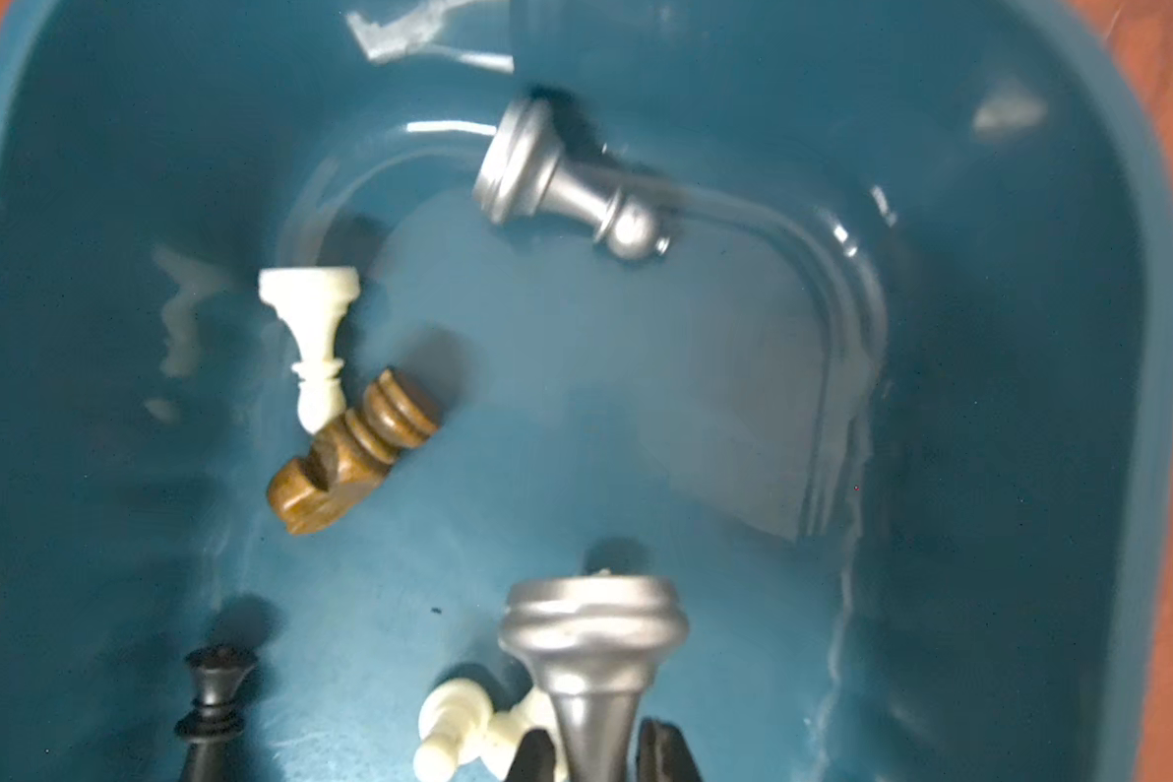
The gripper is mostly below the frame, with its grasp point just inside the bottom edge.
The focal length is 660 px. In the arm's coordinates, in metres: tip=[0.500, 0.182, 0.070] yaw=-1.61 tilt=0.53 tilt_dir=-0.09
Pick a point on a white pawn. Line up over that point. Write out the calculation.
White pawn: pixel (307, 293)
Where the gripper would land: (617, 773)
Gap right in the image ≈ -0.064 m
Gap up in the image ≈ 0.072 m
Image right, in the arm's axes = (cos(yaw), sin(yaw)) = (cos(-1.61), sin(-1.61)) = (-0.039, -0.999)
Image up, in the arm's axes = (-sin(yaw), cos(yaw)) = (0.999, -0.039)
Move = gap right × image right + gap up × image up = -0.064 × (-0.039, -0.999) + 0.072 × (0.999, -0.039) = (0.074, 0.061) m
Goal = tip + move = (0.500, 0.182) + (0.074, 0.061) = (0.574, 0.243) m
Distance to move = √(0.074² + 0.061²) = 0.096 m
Lined up to begin with (within 0.02 m)? 0.096 ≥ 0.02, so no
